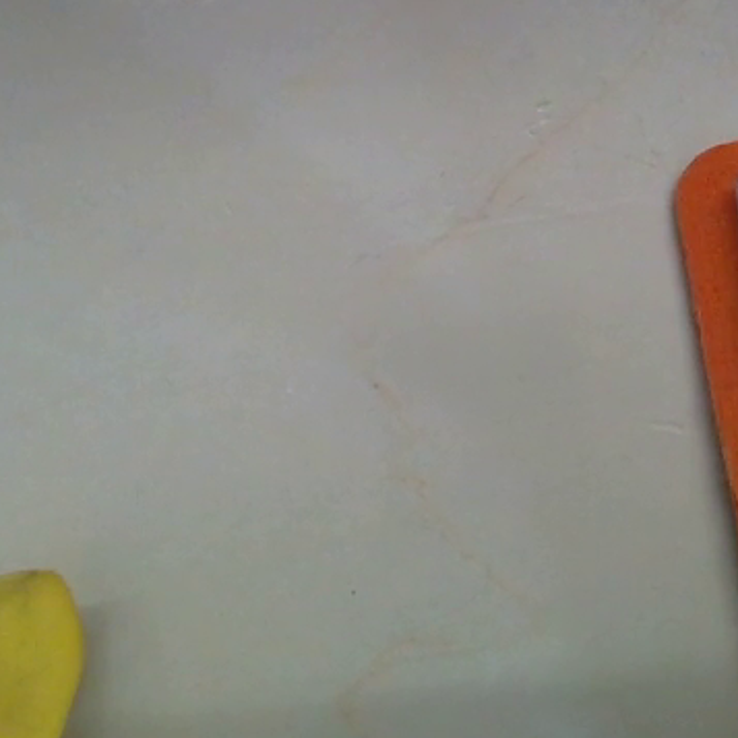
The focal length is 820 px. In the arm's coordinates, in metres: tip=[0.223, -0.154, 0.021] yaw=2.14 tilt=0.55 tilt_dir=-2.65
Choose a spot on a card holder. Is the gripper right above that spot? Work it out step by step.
Card holder: at (726, 437)
Where the gripper would land: (474, 594)
Error right in the image ≈ 0.031 m
Error up in the image ≈ 0.019 m
Image right, in the arm's axes = (cos(yaw), sin(yaw)) = (cos(2.14), sin(2.14)) = (-0.539, 0.842)
Image up, in the arm's axes = (-sin(yaw), cos(yaw)) = (-0.842, -0.539)
Move = error right × image right + error up × image up = 0.031 × (-0.539, 0.842) + 0.019 × (-0.842, -0.539) = (-0.033, 0.016) m
New position = tip + move = (0.223, -0.154) + (-0.033, 0.016) = (0.190, -0.138) m
Distance to move = √((-0.033)² + 0.016²) = 0.037 m
Lined up (within 0.02 m)? 0.037 ≥ 0.02, so no
